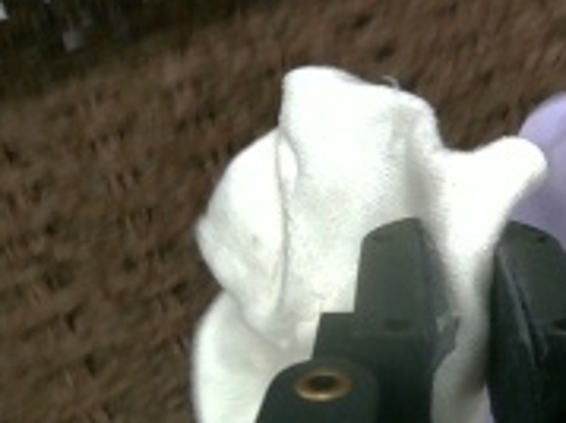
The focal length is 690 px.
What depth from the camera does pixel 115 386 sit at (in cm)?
16.8

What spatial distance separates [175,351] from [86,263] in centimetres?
3.2

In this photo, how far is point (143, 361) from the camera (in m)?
0.17

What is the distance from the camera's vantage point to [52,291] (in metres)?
0.18

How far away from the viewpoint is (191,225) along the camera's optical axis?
177mm

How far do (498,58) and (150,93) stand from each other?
0.09m

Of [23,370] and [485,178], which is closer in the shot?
[485,178]

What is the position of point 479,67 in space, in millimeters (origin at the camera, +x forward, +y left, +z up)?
(179, -53, 39)

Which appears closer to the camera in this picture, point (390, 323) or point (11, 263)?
point (390, 323)

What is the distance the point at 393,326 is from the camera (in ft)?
0.26

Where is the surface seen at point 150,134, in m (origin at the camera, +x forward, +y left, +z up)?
(0.185, 0.033, 0.020)

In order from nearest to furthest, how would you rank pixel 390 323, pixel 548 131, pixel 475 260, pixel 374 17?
pixel 390 323 → pixel 475 260 → pixel 548 131 → pixel 374 17

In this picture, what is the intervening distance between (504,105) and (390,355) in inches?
4.60

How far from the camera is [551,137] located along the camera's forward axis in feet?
0.54

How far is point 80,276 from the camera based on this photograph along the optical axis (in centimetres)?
17.7

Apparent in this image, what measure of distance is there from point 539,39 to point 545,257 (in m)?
0.11

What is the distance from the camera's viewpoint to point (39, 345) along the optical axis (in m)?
0.17
